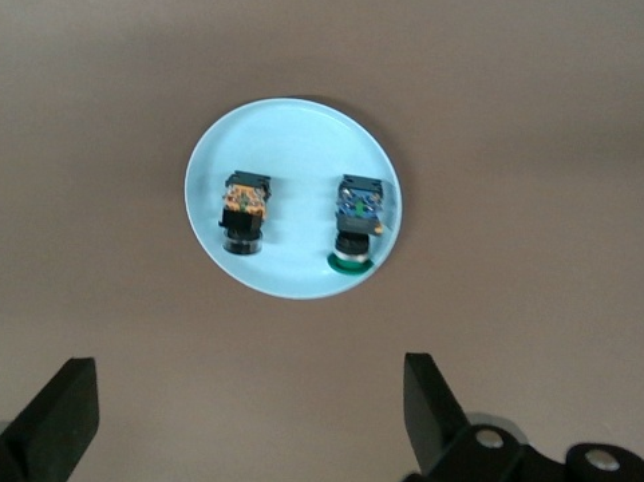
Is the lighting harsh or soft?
The lighting is fairly soft, with only faint shadows.
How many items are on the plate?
There are two items on the plate.
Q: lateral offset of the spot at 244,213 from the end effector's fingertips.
left by 1 in
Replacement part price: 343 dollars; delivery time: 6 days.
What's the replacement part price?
343 dollars
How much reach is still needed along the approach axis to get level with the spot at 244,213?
11 in
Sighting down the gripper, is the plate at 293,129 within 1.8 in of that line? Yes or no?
no
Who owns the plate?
I can't tell from the photo who owns it.
